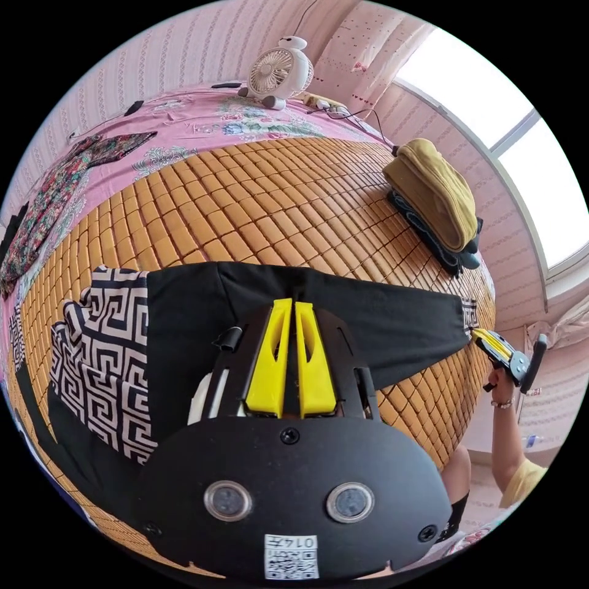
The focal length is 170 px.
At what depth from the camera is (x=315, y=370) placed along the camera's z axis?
2.91 inches

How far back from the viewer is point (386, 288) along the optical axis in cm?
23.3

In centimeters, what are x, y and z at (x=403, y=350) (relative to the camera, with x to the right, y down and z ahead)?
(14.8, 7.1, 20.9)

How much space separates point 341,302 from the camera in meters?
0.21

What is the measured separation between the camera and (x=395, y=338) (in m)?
0.21

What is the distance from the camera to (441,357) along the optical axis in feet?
0.77

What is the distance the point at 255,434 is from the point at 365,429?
3.6 cm

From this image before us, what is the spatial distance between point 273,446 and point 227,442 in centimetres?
1.5

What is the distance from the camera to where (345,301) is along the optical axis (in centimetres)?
20.9

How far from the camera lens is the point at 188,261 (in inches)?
6.79

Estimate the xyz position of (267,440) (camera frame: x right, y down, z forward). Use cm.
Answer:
(-0.9, 4.4, 4.3)

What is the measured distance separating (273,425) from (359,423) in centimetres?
2.9

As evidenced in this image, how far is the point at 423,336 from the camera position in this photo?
0.23 metres

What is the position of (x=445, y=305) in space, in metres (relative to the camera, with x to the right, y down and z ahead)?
(0.301, 0.013, 0.275)

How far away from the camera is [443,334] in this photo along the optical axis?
247 millimetres
